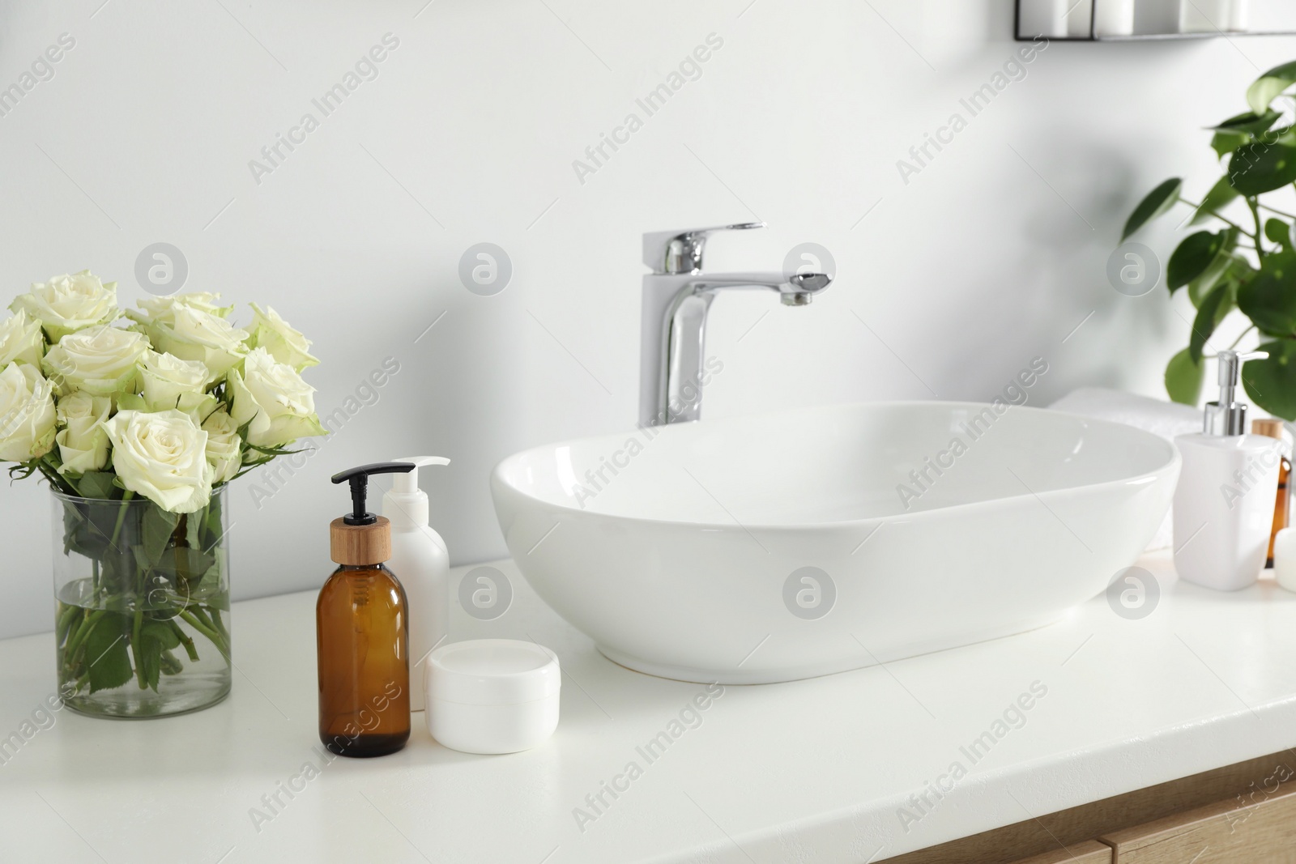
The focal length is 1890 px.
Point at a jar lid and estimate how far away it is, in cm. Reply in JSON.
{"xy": [492, 673], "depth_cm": 112.4}
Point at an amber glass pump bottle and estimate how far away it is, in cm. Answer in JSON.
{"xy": [362, 631], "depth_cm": 112.1}
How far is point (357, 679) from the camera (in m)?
1.123
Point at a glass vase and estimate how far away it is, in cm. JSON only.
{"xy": [142, 605], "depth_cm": 115.7}
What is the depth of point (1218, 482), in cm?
144.5
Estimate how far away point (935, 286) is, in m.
1.704
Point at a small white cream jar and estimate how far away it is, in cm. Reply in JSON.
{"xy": [492, 695], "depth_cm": 111.6}
